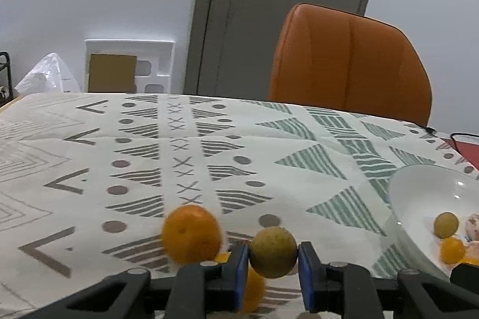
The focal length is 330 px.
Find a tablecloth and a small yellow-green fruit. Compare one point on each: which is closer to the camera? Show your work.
Tablecloth: pixel (56, 164), depth ≈ 27.7 cm
Small yellow-green fruit: pixel (273, 252), depth ≈ 14.2 cm
Depths: 14.2 < 27.7
Closer to the camera: small yellow-green fruit
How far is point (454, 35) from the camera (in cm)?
106.7
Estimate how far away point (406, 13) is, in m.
1.322
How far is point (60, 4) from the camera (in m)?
1.220
